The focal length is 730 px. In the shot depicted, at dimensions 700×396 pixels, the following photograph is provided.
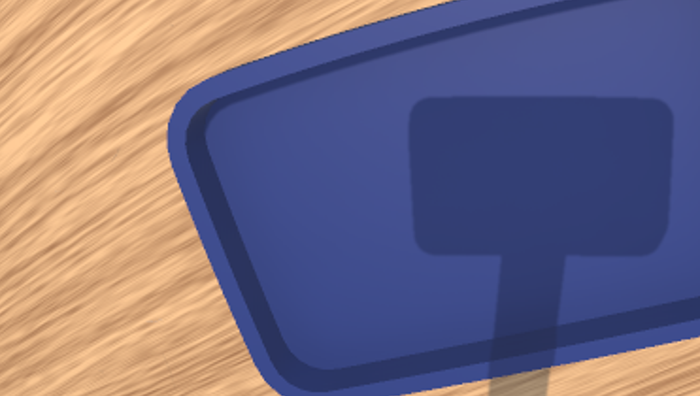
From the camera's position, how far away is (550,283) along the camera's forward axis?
178 millimetres

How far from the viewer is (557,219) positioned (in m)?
0.172

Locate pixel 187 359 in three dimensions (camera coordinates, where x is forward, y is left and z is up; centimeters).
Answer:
(21.5, 5.0, -4.7)

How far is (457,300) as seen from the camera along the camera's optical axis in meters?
0.185

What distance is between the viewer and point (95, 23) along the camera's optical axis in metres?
0.187

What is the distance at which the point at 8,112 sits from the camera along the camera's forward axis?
20.2 cm

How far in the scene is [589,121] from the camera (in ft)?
0.533

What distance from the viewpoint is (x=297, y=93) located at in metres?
0.177

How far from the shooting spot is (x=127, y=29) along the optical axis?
0.185 m
